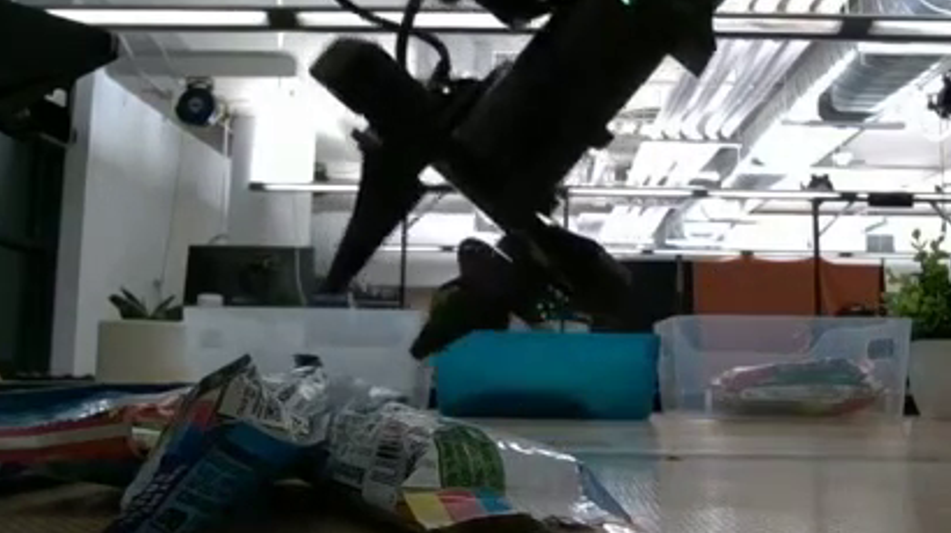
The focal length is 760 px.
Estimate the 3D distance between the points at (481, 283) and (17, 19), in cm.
23.7
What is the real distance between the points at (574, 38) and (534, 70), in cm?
2.3
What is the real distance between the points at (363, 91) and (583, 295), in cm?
14.8
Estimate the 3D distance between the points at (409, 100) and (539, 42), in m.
0.077
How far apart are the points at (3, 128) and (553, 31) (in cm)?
29.6
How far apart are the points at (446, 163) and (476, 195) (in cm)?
2.3
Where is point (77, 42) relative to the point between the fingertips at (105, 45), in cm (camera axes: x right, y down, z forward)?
-0.9, 0.1, -0.7
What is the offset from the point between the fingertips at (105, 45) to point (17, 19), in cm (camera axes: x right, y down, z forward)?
-3.2, -0.7, -1.3
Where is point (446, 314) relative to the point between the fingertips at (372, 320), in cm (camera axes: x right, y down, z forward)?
3.6, -0.3, 1.0
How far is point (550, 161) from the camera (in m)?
0.353
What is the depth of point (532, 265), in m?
0.384
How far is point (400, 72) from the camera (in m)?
0.315
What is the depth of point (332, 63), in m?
0.312
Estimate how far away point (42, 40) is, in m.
0.336
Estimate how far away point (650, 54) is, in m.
0.358
